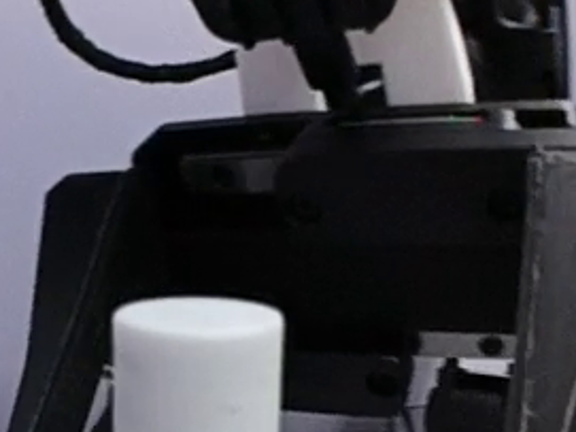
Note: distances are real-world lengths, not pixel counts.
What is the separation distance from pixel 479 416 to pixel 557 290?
1.311 ft

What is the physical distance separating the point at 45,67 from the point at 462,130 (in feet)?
1.997

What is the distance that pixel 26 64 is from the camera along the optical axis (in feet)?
2.186

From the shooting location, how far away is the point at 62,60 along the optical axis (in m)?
0.666

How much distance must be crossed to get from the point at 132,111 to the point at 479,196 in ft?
1.905

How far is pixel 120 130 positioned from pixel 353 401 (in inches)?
22.11

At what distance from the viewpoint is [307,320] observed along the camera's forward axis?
0.531 feet

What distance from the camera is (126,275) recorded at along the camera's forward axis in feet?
0.461

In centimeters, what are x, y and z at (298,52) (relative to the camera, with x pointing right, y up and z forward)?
(0.2, 3.1, 13.4)

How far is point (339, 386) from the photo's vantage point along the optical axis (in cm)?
16.1

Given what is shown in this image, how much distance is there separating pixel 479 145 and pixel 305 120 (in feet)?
0.142

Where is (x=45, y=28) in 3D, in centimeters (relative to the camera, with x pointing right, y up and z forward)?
(-23.0, 18.5, 66.0)

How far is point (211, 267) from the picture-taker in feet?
0.537

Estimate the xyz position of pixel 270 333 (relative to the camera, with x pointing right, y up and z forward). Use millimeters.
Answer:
(-1, -10, 61)

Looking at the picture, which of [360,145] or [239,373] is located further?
[360,145]

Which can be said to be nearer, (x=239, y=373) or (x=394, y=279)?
(x=239, y=373)

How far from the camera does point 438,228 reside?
0.138 m

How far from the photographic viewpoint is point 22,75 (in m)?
0.668

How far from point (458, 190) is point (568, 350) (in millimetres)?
43

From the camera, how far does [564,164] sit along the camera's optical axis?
116mm
